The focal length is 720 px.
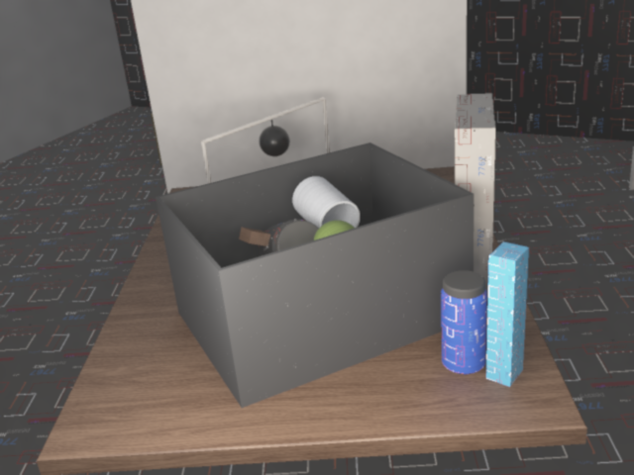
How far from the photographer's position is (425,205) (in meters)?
1.19

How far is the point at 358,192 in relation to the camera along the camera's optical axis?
1.33 m

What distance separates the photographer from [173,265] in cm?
118.1

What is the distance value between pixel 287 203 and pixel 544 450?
1138mm

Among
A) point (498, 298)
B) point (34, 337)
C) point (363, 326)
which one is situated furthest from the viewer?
point (34, 337)

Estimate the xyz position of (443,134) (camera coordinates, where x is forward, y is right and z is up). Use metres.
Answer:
(1.732, 0.302, 0.247)

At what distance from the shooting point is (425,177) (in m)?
1.17

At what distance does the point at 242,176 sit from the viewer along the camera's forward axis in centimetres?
121.4

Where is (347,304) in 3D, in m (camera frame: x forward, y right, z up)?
(1.033, 0.043, -0.095)

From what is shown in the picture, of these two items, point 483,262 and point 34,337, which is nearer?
point 483,262

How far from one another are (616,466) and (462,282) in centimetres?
118.0

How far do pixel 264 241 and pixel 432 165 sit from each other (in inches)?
29.43

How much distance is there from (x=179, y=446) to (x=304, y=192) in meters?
0.45

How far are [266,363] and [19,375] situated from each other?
5.804 feet

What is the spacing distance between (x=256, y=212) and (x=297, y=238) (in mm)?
164

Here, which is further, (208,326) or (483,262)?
(483,262)

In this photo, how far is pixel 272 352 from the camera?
100.4 centimetres

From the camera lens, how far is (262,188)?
4.065ft

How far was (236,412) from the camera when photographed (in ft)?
3.31

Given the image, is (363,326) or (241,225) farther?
(241,225)

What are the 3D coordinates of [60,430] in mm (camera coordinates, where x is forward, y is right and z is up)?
(1004, -355, -268)

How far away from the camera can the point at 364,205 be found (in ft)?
4.43

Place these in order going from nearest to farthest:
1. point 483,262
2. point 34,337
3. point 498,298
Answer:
point 498,298 → point 483,262 → point 34,337
